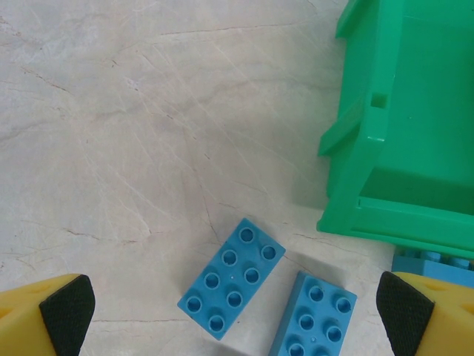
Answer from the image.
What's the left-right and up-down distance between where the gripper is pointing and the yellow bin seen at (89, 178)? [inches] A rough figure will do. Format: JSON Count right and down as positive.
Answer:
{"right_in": null, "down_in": null}
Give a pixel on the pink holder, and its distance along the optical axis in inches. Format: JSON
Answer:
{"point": null, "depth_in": null}
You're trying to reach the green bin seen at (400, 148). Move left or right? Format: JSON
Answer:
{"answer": "right"}
